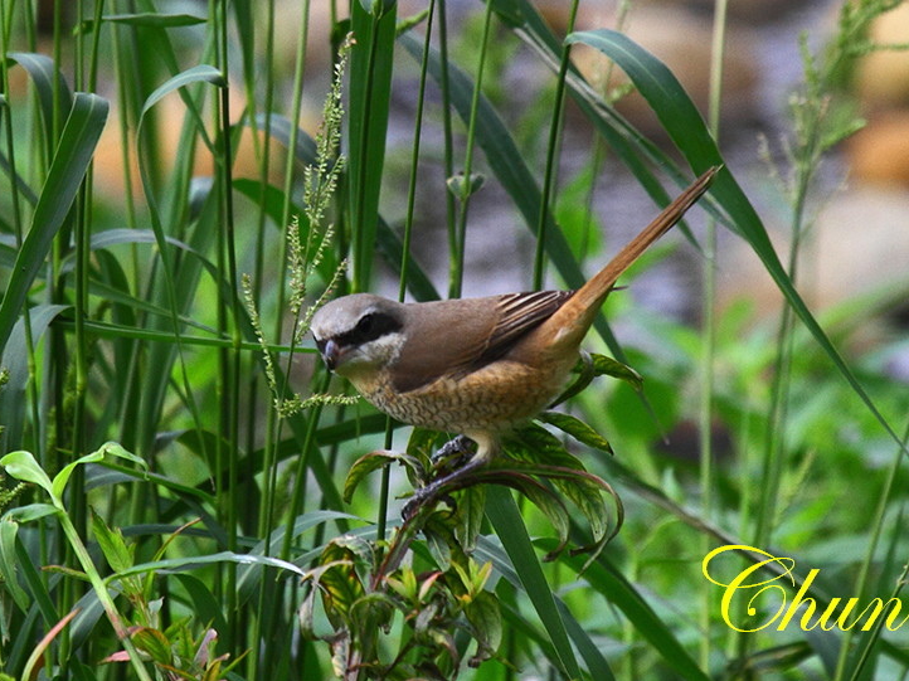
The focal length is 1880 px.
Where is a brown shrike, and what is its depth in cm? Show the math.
Location: (474, 345)
Edge pixels: (356, 387), (715, 171)
Span in pixels = √((715 - 356)² + (387 - 171)²) = 419 px
Real span ≈ 15.5 cm
Distance = focal length · real span / span in pixels = 1880 · 15.5 / 419 = 69.5 cm
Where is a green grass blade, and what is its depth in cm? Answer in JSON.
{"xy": [724, 184], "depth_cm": 70.9}
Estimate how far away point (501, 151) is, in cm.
78.0
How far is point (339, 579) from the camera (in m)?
0.64
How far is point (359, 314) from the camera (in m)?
0.69
